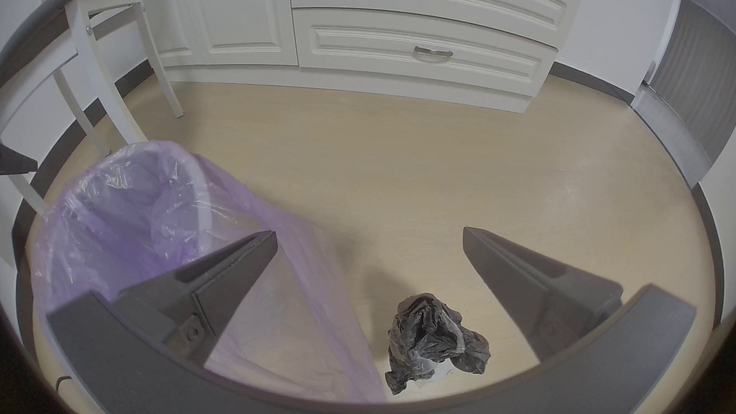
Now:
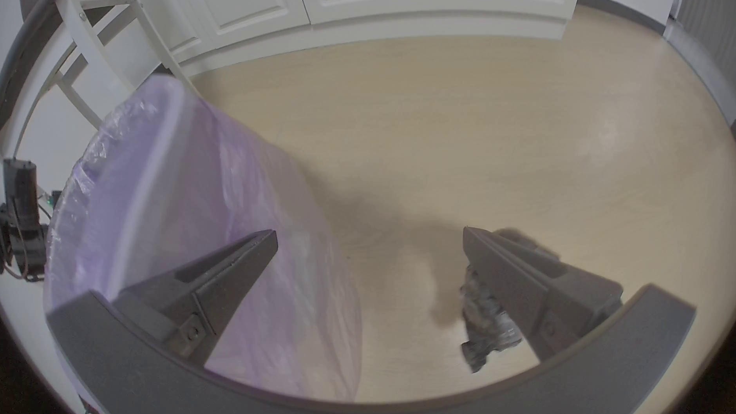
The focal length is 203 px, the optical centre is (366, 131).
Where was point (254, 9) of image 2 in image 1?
[249, 40]
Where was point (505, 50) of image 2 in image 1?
[469, 120]
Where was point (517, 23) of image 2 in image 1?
[485, 96]
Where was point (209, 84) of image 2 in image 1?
[191, 97]
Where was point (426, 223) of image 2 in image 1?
[371, 273]
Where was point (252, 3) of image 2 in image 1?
[248, 33]
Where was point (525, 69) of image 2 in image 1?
[483, 141]
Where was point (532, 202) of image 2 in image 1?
[464, 266]
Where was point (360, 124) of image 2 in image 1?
[328, 176]
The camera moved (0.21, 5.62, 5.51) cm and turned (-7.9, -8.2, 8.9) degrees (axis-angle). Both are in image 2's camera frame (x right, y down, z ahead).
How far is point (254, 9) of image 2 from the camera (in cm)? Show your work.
Same point in image 1: (249, 40)
Lens distortion: too large to triangulate
Depth ≈ 51.0 cm
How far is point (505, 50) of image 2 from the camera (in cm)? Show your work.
Same point in image 1: (469, 120)
Lens distortion: too large to triangulate
Depth ≈ 46.1 cm
